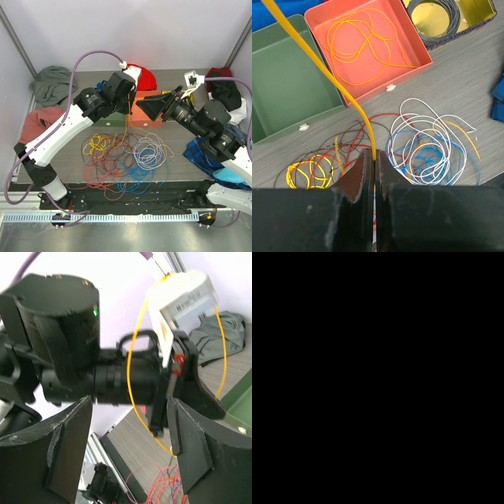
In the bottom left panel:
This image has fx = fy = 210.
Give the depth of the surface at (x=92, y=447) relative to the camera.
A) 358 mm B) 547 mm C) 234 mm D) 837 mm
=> D) 837 mm
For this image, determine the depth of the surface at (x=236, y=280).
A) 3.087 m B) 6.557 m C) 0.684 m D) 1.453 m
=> C) 0.684 m
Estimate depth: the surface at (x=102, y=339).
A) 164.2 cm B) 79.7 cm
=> B) 79.7 cm
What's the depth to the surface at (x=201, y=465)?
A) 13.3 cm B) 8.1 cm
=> B) 8.1 cm
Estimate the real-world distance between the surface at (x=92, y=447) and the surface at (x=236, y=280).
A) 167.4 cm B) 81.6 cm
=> B) 81.6 cm
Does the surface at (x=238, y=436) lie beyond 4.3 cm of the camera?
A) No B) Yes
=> B) Yes
